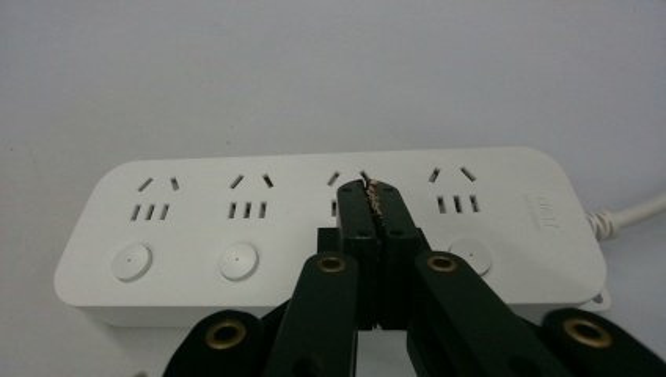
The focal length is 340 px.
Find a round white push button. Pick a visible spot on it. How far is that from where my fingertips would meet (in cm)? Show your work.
Where the fingertips would meet: pixel (359, 208), depth: about 11.2 cm
Round white push button: pixel (239, 258), depth: about 12.5 cm
Ahead = object depth - fingertip depth = 12.5 - 11.2 = 1.3 cm
Right of the fingertips: about -4.3 cm
Down from the fingertips: about 1.9 cm
Straight-line distance = sqrt(ahead^2 + right^2 + down^2) = sqrt(1.3^2 + (-4.3)^2 + 1.9^2) = 4.9 cm
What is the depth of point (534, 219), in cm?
12.8
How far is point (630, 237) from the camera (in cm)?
15.2
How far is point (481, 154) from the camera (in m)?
0.146
